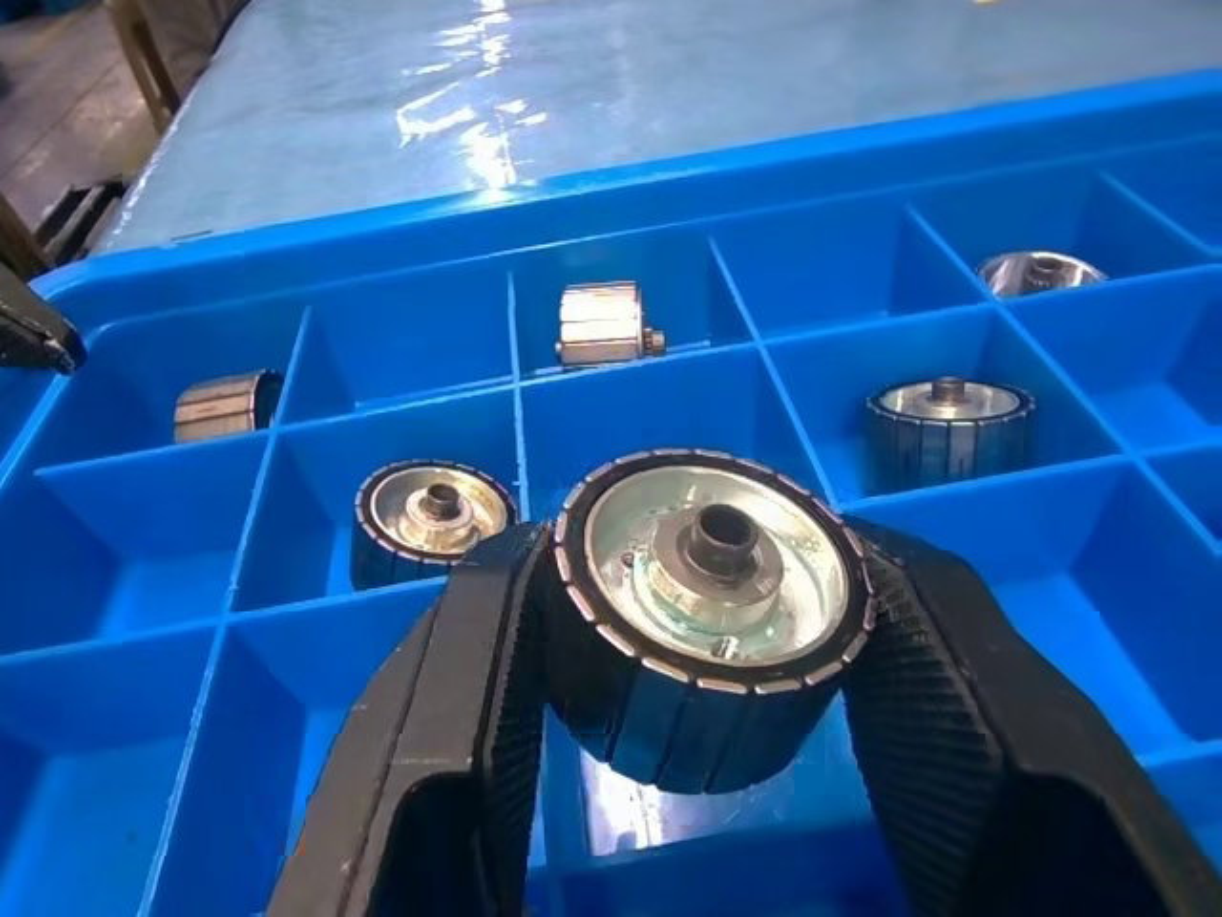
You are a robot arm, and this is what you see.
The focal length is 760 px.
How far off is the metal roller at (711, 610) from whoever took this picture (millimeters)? 78 millimeters
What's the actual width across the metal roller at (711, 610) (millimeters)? 34 millimeters
